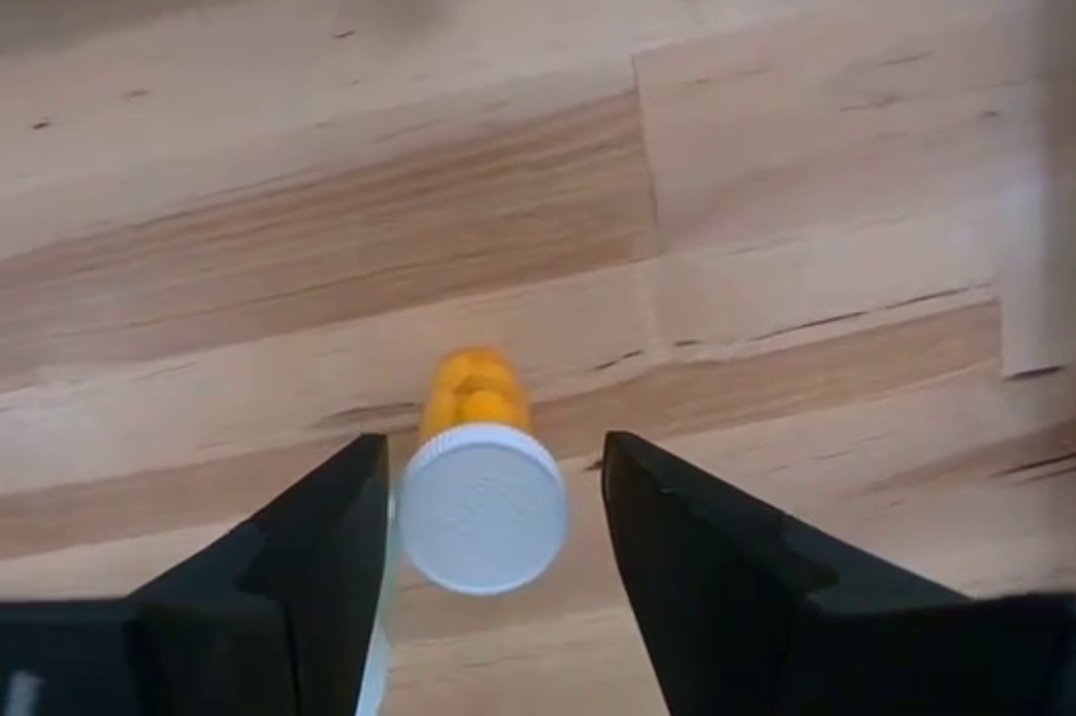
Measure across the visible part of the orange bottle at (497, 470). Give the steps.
Actual span ≈ 2.3 cm
Opposite edges: (404, 470), (559, 470)
Span in the image = 559 − 404 = 155 px
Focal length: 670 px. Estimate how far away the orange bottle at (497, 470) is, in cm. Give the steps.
Distance = focal length × actual span / span in the image = 670 × 2.3 / 155 = 9.9 cm
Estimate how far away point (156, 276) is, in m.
0.159
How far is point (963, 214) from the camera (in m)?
0.152
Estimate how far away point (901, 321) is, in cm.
15.8
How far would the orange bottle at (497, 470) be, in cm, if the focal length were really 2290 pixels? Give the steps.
Distance = focal length × actual span / span in the image = 2290 × 2.3 / 155 = 34.0 cm
